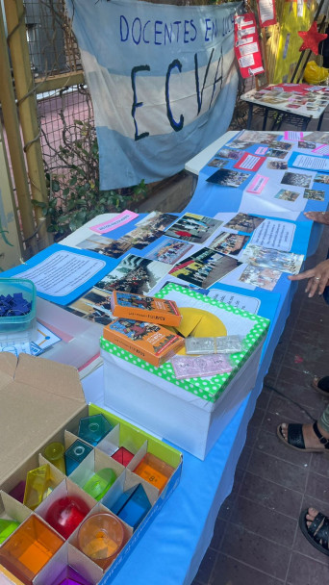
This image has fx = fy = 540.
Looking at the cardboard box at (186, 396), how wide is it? roughly 27.5 cm
